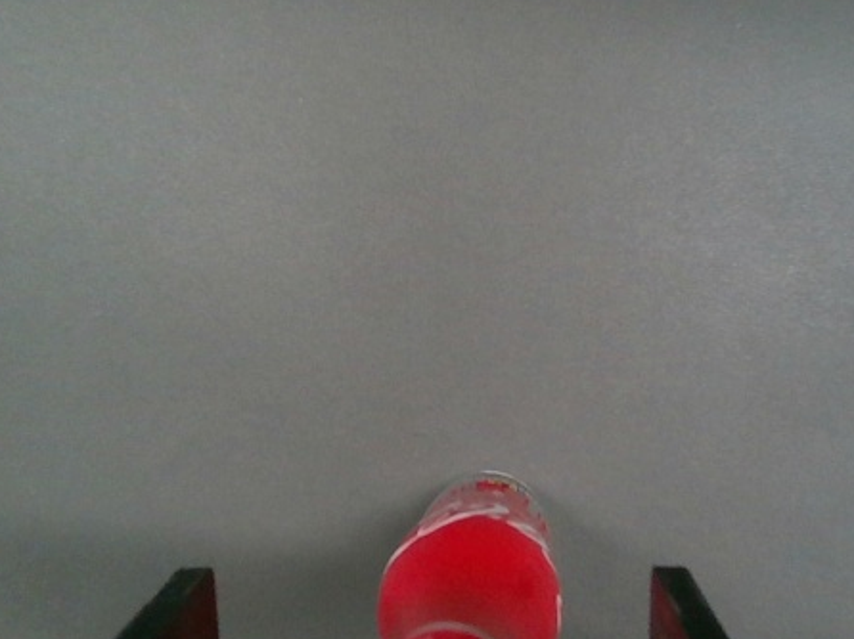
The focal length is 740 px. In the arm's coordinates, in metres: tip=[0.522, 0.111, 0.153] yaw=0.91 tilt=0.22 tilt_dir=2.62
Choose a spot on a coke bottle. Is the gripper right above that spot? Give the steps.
Coke bottle: at (464, 634)
Where the gripper would land: (444, 538)
Offset right in the picture ≈ 0.008 m
Offset up in the picture ≈ -0.010 m
Picture right, in the arm's axes = (cos(yaw), sin(yaw)) = (cos(0.91), sin(0.91)) = (0.614, 0.790)
Picture up, in the arm's axes = (-sin(yaw), cos(yaw)) = (-0.790, 0.614)
Move = offset right × picture right + offset up × picture up = 0.008 × (0.614, 0.790) + (-0.010) × (-0.790, 0.614) = (0.013, 0.000) m
Target = tip + move = (0.522, 0.111) + (0.013, 0.000) = (0.535, 0.111) m
Distance to move = √(0.013² + 0.000²) = 0.013 m
Lined up (within 0.02 m)? 0.013 < 0.02, so yes
